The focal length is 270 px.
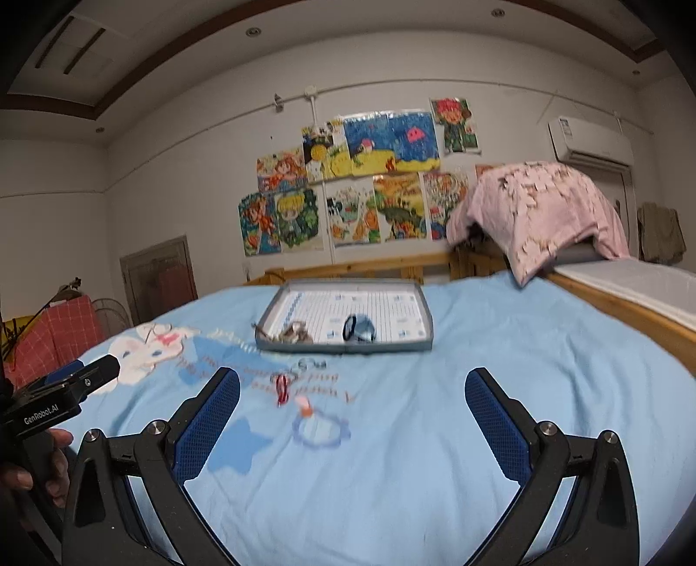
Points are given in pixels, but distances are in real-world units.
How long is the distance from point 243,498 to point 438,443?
0.650ft

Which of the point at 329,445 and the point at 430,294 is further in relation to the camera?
the point at 430,294

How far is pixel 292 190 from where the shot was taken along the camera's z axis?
144.1 cm

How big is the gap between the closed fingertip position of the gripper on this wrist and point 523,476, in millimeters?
93

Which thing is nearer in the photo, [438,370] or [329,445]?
[329,445]

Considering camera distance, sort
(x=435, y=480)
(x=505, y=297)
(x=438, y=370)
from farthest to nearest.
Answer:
(x=505, y=297) → (x=438, y=370) → (x=435, y=480)

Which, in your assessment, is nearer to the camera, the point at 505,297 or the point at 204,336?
the point at 204,336

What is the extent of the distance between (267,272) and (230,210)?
0.495 metres

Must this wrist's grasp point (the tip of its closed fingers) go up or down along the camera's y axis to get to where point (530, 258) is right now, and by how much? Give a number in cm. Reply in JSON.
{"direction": "up", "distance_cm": 12.7}

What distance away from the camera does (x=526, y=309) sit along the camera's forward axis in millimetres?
467

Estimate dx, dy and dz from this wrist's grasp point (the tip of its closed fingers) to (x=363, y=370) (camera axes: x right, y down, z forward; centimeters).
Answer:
(2.1, 8.8, 29.8)

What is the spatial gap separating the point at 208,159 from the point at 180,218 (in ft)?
1.529

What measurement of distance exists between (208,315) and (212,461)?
46.9cm

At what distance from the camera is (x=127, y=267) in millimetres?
1766

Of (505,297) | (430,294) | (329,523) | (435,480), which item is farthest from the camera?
(430,294)

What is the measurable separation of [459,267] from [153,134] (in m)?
2.494

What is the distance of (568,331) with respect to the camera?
1.065 ft

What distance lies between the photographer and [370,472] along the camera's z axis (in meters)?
0.213

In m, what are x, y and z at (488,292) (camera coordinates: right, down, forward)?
(0.343, -0.004, 0.606)

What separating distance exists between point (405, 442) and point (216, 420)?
0.220 m

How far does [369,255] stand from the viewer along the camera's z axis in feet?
4.849

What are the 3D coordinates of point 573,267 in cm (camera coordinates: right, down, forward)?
(63.0, -7.4, 55.8)

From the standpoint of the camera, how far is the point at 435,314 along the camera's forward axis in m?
0.597

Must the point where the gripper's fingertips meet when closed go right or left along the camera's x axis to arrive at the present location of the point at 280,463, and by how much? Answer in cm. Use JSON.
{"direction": "left", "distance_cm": 7.2}

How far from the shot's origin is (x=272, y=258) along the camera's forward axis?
1556mm

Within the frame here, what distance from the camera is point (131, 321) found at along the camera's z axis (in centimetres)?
187.0

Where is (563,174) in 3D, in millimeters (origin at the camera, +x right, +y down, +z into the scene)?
(672, -378, 582)
